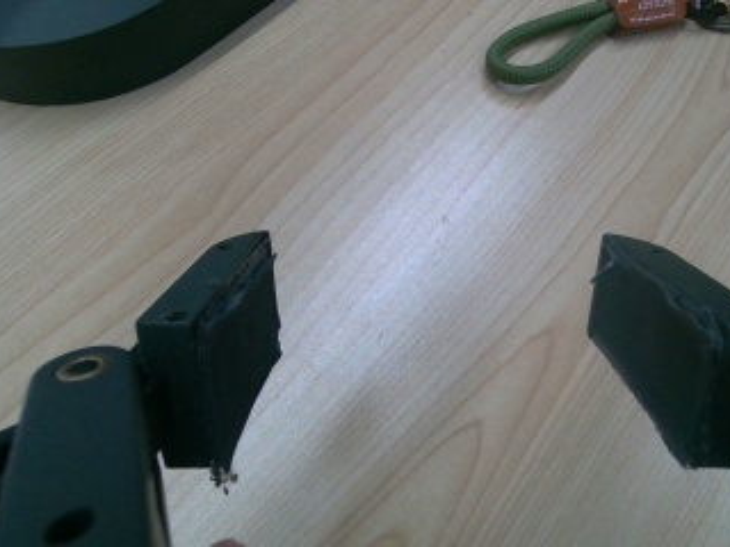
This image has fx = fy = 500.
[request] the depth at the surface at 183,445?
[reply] 8.0 centimeters
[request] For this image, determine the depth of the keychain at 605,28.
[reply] 20.8 centimeters
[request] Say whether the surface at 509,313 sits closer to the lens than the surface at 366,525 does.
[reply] no
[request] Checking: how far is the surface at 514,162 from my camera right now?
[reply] 19.0 centimeters
